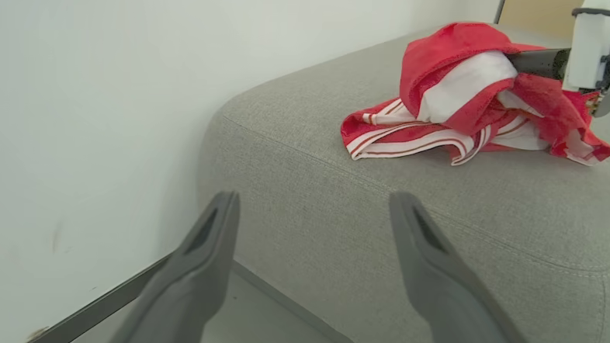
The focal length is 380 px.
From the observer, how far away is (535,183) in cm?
36.2

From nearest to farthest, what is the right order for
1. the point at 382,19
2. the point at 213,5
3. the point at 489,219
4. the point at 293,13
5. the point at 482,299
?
the point at 482,299
the point at 489,219
the point at 213,5
the point at 293,13
the point at 382,19

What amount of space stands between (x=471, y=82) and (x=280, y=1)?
1.285ft

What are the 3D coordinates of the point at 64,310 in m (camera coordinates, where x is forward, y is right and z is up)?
(0.564, -0.345, -0.200)

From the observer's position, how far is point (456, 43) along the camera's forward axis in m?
0.34

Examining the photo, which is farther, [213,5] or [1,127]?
[213,5]

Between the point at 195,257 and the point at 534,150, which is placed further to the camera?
the point at 534,150

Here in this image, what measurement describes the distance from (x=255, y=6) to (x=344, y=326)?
18.51 inches

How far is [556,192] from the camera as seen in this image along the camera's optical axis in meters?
0.35

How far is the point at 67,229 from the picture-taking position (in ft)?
1.68

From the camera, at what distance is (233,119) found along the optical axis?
518 mm

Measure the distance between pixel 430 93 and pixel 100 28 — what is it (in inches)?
14.51

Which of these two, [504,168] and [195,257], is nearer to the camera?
[195,257]

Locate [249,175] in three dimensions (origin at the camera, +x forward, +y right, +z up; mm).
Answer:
(491, -69, -6)

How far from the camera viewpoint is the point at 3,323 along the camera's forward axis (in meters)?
0.50

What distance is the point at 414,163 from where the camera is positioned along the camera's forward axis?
397mm

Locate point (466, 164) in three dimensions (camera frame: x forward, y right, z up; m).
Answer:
(0.385, 0.167, 0.007)

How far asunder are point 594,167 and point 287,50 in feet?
1.62

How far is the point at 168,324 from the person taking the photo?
0.227 ft

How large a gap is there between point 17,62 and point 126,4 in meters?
0.13

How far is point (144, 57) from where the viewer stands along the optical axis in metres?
0.48

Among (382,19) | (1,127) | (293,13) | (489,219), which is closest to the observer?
(489,219)

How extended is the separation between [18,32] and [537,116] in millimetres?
524
